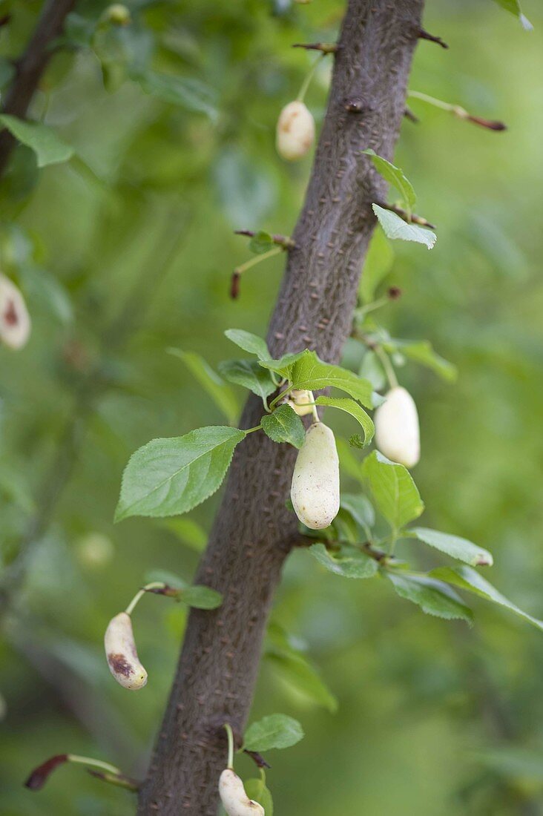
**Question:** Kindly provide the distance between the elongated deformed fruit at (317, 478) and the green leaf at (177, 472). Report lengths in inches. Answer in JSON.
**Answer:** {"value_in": 2.0}

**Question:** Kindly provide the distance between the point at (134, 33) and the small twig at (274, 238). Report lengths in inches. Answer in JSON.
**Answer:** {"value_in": 7.7}

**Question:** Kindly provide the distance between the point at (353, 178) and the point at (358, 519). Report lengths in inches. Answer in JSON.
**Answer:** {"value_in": 5.7}

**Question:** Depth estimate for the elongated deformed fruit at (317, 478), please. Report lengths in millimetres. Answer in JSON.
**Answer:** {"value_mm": 470}

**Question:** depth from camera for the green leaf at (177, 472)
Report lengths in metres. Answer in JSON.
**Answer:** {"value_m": 0.467}

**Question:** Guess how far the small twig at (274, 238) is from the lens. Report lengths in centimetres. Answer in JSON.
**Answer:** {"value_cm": 52.1}

